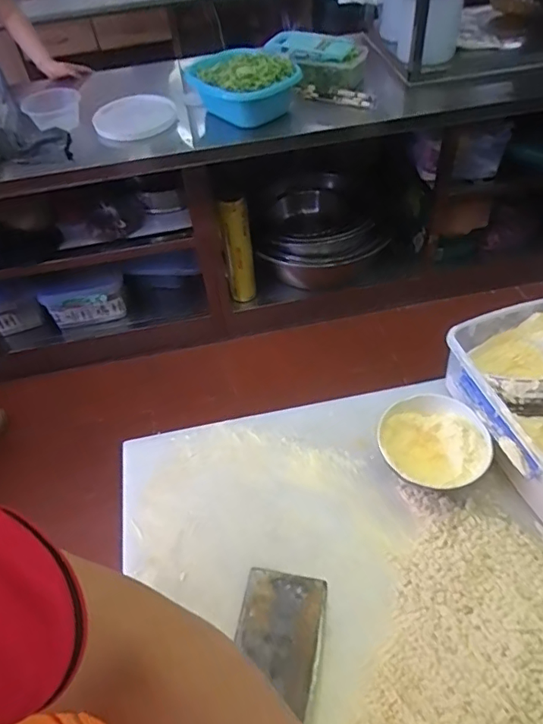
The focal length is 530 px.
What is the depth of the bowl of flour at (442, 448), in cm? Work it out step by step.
Edge pixels: (377, 440), (492, 441)
Physical size ≈ 16.0 cm
Size in the image = √((492 - 377)² + (441 - 440)²) = 115 px
Depth = focal length · physical size / size in the image = 530 · 16.0 / 115 = 73.7 cm
